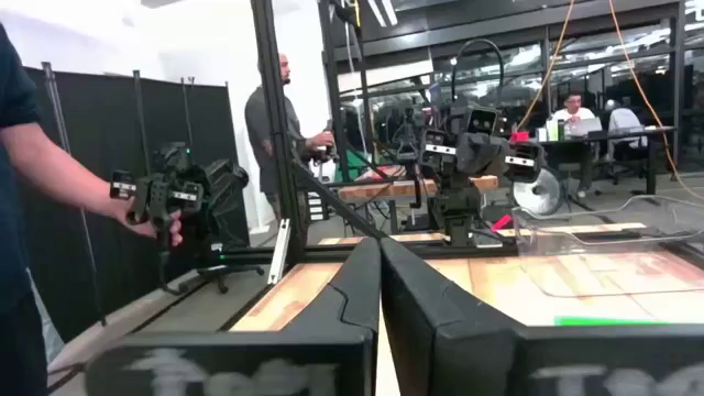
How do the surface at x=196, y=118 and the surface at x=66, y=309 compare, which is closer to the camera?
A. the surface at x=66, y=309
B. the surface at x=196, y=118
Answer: A
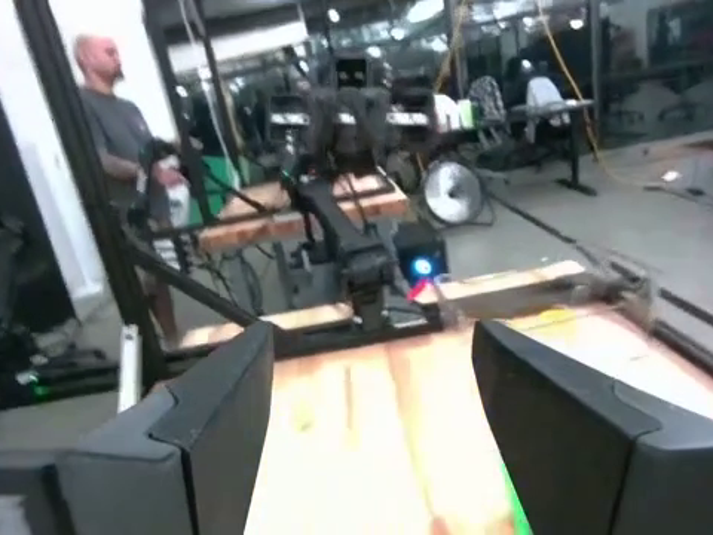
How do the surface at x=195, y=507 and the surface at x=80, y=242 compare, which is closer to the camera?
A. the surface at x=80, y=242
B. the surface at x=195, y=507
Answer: B
